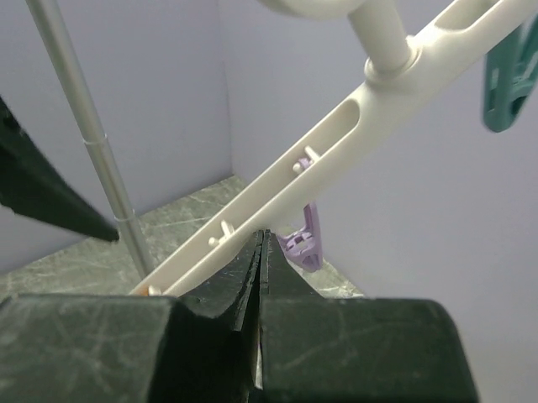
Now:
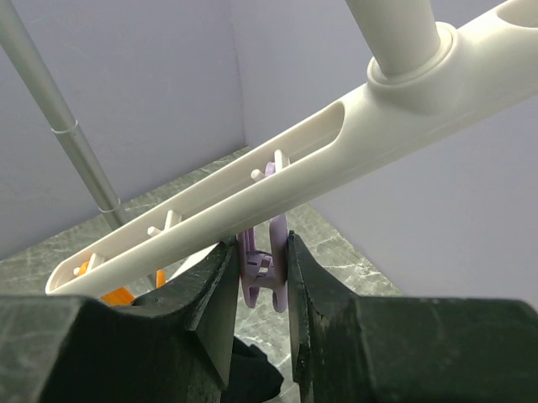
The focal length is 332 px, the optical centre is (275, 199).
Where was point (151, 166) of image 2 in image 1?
[140, 192]
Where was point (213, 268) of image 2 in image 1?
on the gripper
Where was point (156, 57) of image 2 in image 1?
[153, 89]
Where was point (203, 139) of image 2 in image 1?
[191, 168]
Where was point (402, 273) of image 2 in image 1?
[384, 294]
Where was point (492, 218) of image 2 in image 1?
[463, 236]
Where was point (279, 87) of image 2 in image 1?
[267, 120]
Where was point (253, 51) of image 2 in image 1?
[243, 87]
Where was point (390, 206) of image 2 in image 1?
[371, 230]
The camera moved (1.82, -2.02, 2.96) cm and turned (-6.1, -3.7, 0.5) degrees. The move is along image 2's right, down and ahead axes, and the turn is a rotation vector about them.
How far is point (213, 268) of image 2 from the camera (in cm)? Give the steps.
Match in image 1: it moves with the camera, so can't triangulate
Estimated depth: about 10.0 cm
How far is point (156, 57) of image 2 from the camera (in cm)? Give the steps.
Match in image 1: (153, 89)
Lens distortion: small
Without the rotation = (153, 89) rotated by (6.1, 3.7, -0.5) degrees = (171, 52)
Shift in x = 171 - 156 = 15 px
Pixels from centre = 171 - 275 = -104 px
Depth = (focal length * move right - pixels from centre * move ahead) / shift = (332 * 1.82 - (-104) * 2.96) / 15 = (604.24 - (-307.84)) / 15 = 912.08 / 15 = 60.8 cm
